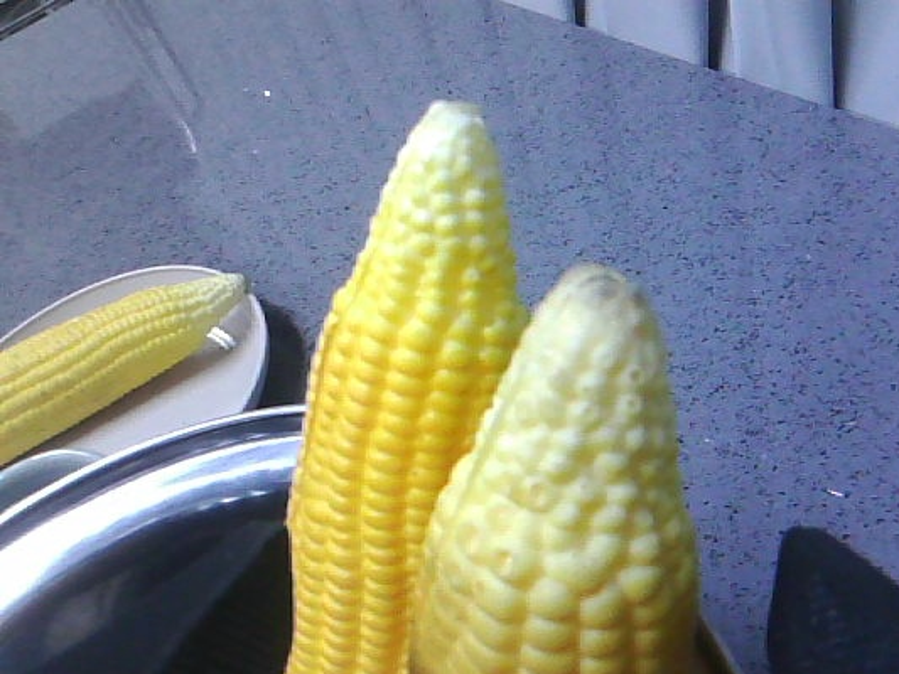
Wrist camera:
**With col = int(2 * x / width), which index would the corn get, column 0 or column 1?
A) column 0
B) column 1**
A

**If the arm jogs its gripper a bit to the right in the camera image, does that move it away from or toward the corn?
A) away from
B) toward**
A

